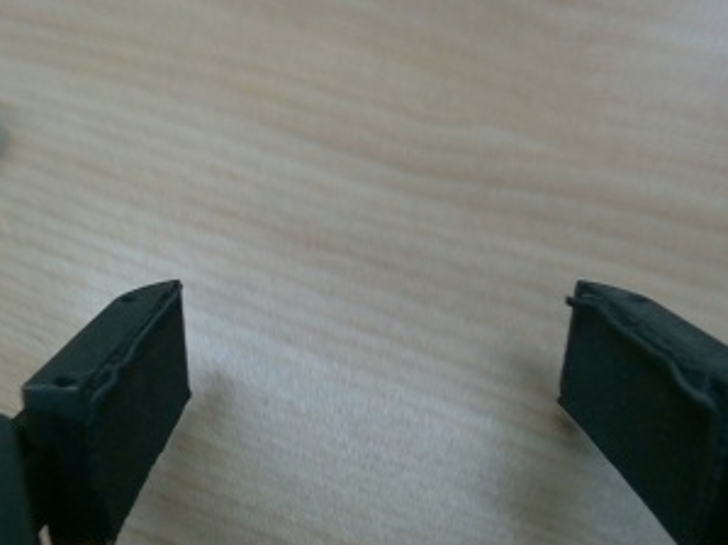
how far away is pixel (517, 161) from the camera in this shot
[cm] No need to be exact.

about 14 cm

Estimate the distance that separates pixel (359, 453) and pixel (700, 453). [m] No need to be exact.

about 0.06 m

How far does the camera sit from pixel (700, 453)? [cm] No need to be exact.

about 6 cm

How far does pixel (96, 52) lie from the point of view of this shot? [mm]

about 155 mm

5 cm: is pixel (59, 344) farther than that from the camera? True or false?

true

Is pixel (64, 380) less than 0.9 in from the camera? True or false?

false

